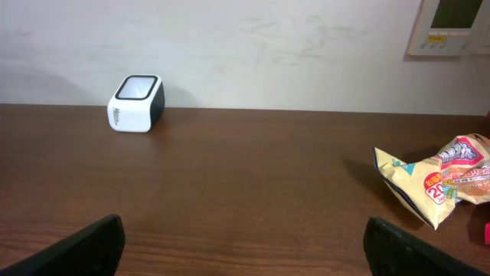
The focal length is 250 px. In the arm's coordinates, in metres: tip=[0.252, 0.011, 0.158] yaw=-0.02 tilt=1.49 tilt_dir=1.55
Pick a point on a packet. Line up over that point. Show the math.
Packet: at (446, 179)
Going straight down, the gripper lands: below the picture
Error right in the picture ≈ 0.261 m
Error up in the picture ≈ 0.187 m
Picture right, in the arm's axes = (cos(yaw), sin(yaw)) = (cos(-0.02), sin(-0.02)) = (1.000, -0.020)
Picture up, in the arm's axes = (-sin(yaw), cos(yaw)) = (0.020, 1.000)
Move = error right · picture right + error up · picture up = 0.261 · (1.000, -0.020) + 0.187 · (0.020, 1.000) = (0.265, 0.182) m
Goal = tip + move = (0.252, 0.011) + (0.265, 0.182) = (0.517, 0.193) m
Distance to move = √(0.265² + 0.182²) = 0.321 m
Lined up already (within 0.02 m)? 0.321 ≥ 0.02, so no
